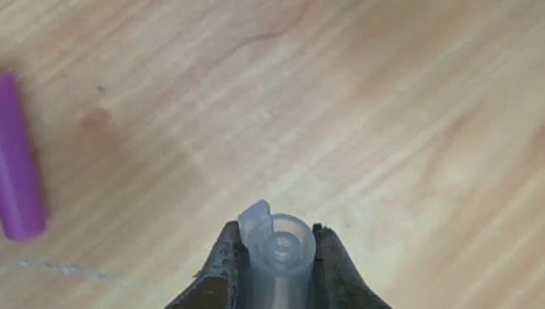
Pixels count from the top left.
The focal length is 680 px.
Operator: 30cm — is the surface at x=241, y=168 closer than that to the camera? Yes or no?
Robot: yes
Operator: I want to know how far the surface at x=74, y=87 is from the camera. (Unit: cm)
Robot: about 18.3cm
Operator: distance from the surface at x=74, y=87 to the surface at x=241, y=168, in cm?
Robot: about 5.2cm
